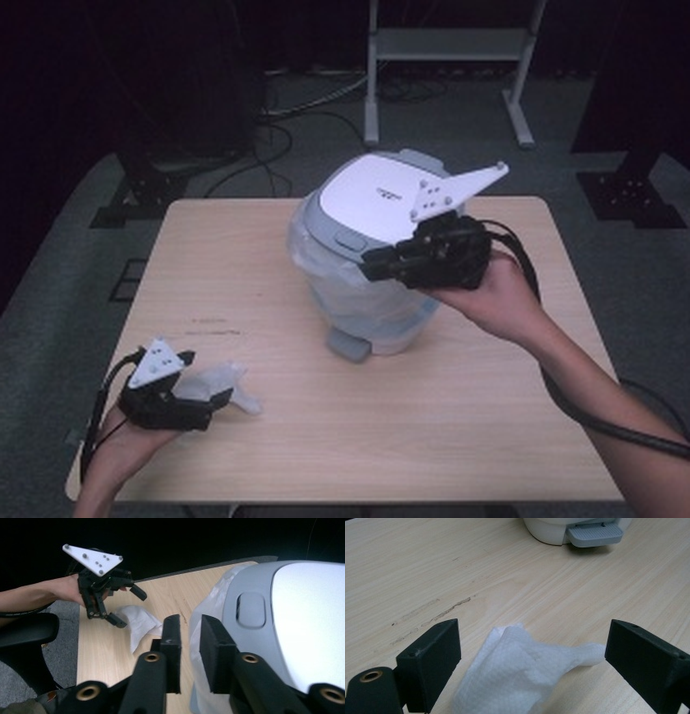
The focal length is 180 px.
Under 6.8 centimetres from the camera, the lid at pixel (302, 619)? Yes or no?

no

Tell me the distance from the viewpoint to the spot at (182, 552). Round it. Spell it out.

one hundred twenty-two centimetres

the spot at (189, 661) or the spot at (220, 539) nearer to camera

the spot at (189, 661)

